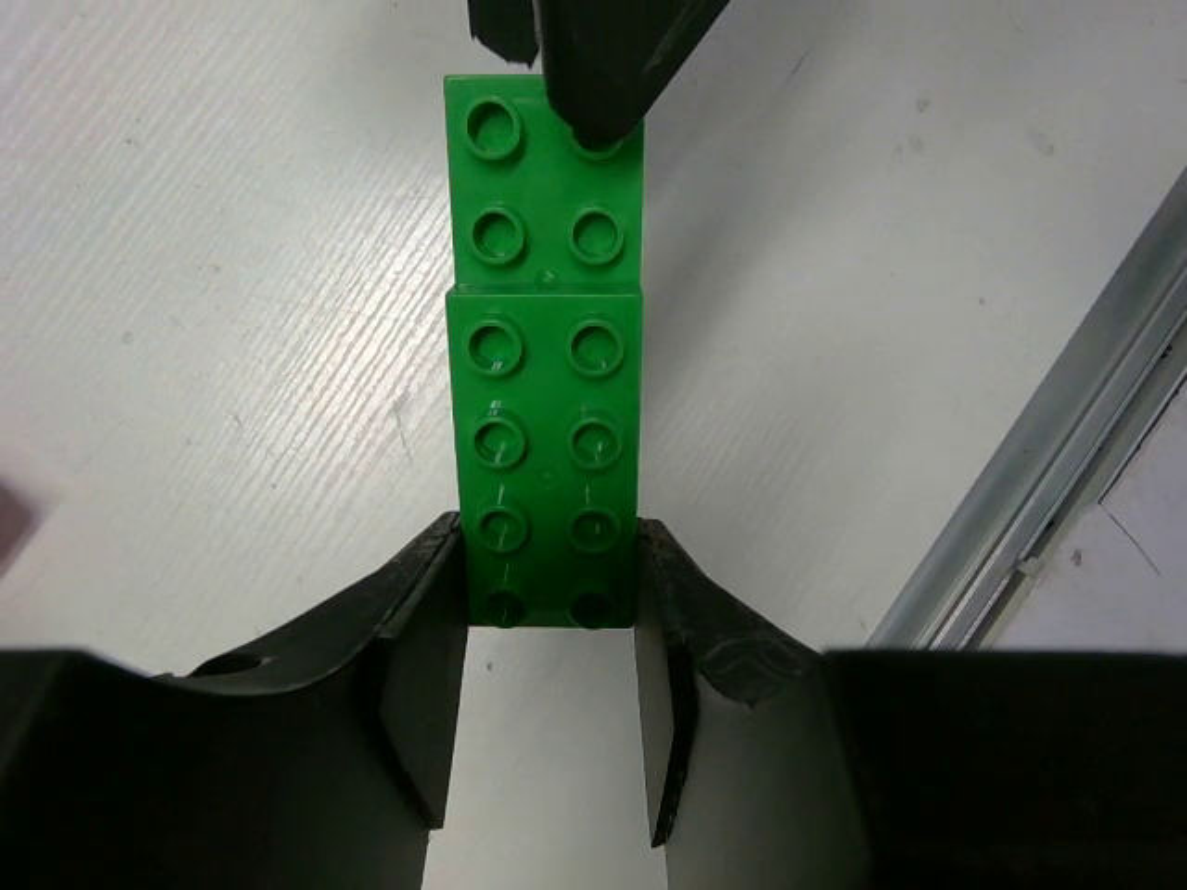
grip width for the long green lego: 31 millimetres.
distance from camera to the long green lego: 116 millimetres.
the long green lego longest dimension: 91 millimetres.
